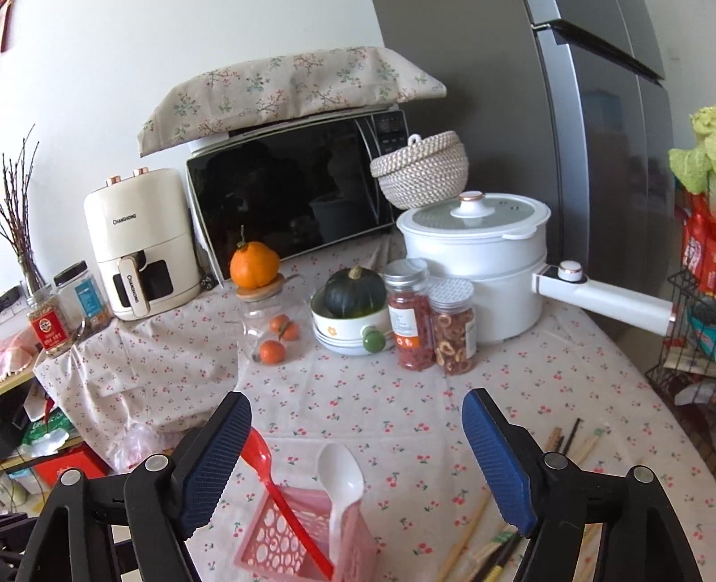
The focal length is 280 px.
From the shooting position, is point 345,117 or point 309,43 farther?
point 309,43

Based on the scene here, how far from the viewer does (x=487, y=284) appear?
40.8 cm

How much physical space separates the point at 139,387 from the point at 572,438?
0.77 m

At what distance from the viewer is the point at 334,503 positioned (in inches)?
7.83

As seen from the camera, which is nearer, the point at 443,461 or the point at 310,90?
the point at 443,461

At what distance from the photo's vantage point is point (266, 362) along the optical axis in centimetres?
53.2

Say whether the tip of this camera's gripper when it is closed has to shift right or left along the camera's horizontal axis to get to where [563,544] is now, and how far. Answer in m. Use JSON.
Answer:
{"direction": "right", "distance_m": 0.040}

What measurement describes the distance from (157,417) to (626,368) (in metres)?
0.86

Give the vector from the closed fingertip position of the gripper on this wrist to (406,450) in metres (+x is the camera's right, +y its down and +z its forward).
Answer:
(0.051, 0.130, 0.213)

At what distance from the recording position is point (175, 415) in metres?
0.61

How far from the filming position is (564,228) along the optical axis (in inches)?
22.44

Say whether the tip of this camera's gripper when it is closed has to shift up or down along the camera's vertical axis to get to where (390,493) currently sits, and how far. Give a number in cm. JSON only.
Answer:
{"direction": "down", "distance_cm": 15.9}

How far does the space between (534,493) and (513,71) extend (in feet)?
2.40

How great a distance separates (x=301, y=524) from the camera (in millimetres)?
206

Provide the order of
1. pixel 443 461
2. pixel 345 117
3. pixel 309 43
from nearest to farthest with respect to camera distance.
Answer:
pixel 443 461 → pixel 345 117 → pixel 309 43

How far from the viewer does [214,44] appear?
65.1 cm

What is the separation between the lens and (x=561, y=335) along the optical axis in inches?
17.32

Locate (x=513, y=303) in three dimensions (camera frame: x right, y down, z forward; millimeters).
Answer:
(212, 3, 424)

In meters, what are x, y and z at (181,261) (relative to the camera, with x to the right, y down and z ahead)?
(-0.370, -0.084, 0.616)

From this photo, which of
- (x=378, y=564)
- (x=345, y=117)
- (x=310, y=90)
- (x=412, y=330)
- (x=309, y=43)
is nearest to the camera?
(x=378, y=564)

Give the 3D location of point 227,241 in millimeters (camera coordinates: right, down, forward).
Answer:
(-246, -110, 574)

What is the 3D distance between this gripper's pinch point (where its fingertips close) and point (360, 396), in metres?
0.32

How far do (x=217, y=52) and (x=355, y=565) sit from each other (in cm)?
108.3

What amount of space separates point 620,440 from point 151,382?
810mm

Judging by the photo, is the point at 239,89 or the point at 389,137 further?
the point at 389,137

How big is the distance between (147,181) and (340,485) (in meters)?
0.64

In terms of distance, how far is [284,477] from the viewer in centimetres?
33.4
